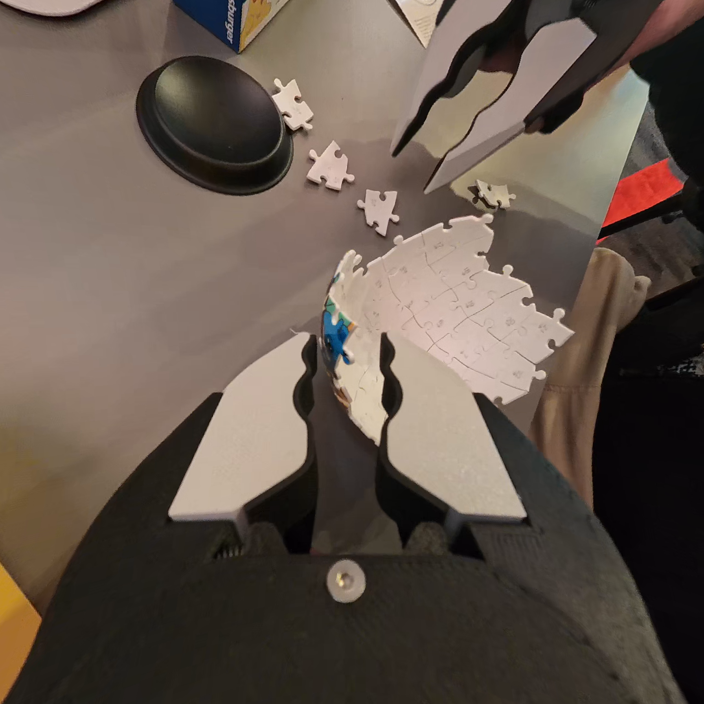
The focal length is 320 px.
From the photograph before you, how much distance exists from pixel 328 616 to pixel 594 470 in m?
0.312

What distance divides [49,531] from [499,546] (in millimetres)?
180

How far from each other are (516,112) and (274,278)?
0.547 ft

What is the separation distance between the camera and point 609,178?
39.3 cm

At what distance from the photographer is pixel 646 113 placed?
2.165 m

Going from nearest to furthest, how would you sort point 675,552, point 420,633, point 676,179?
point 420,633, point 675,552, point 676,179

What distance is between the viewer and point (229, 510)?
0.200 feet

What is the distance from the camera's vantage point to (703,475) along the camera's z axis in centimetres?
21.9

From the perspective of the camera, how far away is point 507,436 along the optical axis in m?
0.078

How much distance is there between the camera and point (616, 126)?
427 mm

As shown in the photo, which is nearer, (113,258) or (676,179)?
(113,258)

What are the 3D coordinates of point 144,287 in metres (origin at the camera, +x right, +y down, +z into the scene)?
(-0.111, -0.034, 0.168)

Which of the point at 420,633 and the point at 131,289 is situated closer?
the point at 420,633

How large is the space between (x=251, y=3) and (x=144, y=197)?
14.3 centimetres

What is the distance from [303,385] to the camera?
98mm

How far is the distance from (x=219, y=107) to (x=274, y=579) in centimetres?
24.2

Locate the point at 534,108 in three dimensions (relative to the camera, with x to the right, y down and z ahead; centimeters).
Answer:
(10.0, -13.3, 18.0)

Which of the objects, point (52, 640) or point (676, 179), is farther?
point (676, 179)

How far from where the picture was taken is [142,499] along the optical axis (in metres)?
0.063

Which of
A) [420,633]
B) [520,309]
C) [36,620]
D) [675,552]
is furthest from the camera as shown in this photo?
[675,552]

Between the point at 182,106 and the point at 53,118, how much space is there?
6.4 cm

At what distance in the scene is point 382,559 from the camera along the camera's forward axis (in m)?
0.051

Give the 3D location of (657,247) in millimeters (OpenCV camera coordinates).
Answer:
(1758, -596, 1882)
